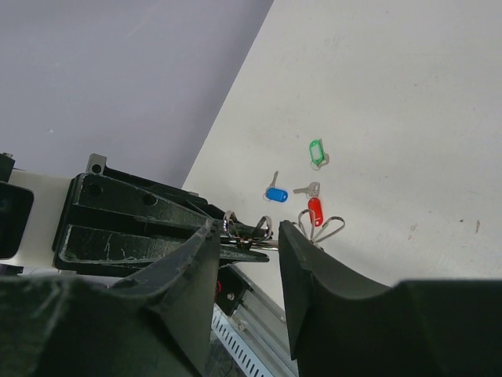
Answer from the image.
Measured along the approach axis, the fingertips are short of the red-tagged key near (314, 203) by 219 millimeters.
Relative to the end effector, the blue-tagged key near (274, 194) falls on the right.
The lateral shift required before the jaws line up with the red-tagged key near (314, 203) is 103 millimeters to the right.
